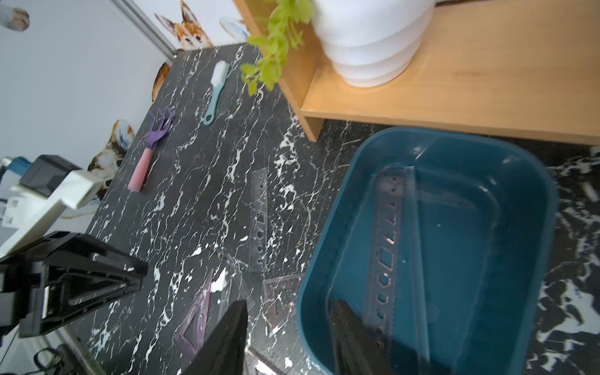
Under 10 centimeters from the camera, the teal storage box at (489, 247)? No
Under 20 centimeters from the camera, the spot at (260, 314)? No
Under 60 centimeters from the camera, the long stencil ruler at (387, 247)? Yes
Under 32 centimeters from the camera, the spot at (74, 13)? No
